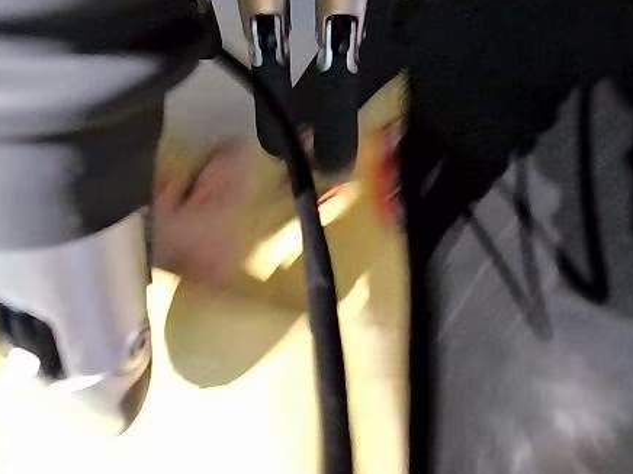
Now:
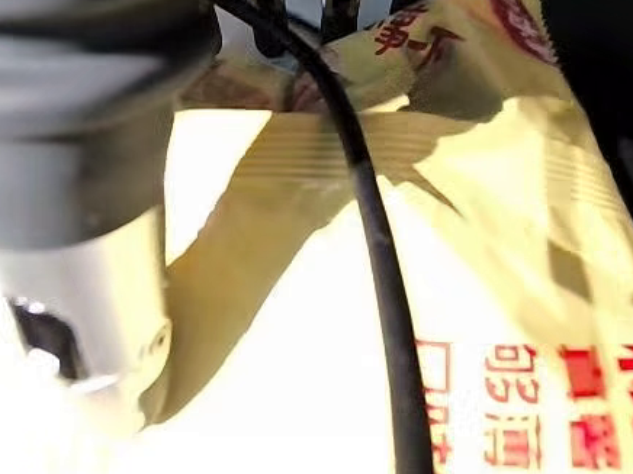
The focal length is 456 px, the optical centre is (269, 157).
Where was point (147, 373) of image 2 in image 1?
on the gripper
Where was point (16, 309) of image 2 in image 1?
on the gripper
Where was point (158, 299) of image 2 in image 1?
on the gripper
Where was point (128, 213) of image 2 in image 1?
on the gripper
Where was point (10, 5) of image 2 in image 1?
on the gripper
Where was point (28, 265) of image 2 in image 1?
on the gripper
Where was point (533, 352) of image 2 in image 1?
out of view
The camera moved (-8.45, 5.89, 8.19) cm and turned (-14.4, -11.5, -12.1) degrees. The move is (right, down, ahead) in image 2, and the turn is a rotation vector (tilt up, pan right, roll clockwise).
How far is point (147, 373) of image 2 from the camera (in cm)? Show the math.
In image 1: it moves with the camera, so can't triangulate
Estimated depth ≈ 9.1 cm
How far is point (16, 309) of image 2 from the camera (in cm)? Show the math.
In image 1: it moves with the camera, so can't triangulate
Estimated depth ≈ 7.8 cm
